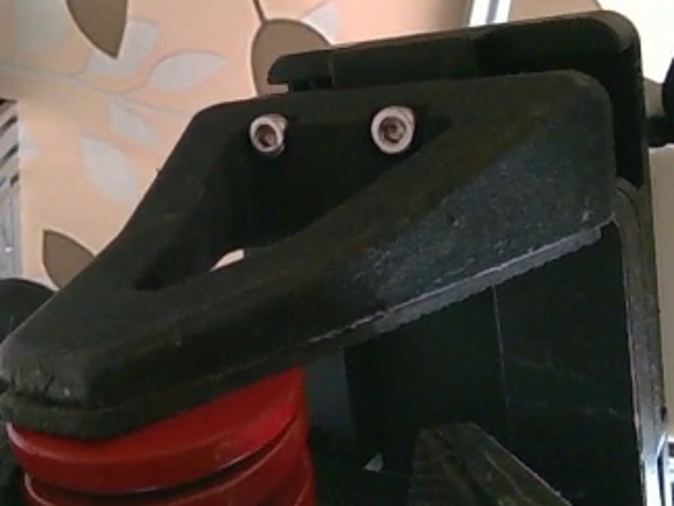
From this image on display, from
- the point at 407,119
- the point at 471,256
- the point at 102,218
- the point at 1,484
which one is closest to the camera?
the point at 1,484

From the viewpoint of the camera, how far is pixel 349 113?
0.12 metres

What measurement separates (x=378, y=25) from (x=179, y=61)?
7.01 inches

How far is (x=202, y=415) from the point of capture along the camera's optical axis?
0.08 m

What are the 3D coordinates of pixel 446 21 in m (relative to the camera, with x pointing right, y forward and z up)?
(0.091, 0.681, 0.194)

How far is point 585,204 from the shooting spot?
4.19 inches

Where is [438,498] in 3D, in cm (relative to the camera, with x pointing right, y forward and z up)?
(1.0, 8.8, -2.5)

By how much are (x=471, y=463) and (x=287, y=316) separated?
2.2 cm

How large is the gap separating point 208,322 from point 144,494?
0.02 metres

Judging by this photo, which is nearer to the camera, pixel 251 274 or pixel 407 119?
pixel 251 274

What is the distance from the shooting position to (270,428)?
0.08 meters

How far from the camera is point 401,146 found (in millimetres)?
116

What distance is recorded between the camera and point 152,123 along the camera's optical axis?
0.73 metres

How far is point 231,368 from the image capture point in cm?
8.1

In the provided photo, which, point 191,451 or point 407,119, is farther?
point 407,119

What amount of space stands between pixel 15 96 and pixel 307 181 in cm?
67.7

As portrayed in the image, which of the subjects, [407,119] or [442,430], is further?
[407,119]

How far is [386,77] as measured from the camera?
13.1 centimetres

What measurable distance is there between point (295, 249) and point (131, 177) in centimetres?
70.2

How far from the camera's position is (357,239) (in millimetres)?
90

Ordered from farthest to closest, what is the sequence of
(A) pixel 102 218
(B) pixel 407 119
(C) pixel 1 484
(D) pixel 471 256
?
(A) pixel 102 218 > (B) pixel 407 119 > (D) pixel 471 256 > (C) pixel 1 484

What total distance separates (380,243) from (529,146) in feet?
0.08

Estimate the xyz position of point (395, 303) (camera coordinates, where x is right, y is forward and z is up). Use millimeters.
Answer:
(6, 89, -5)
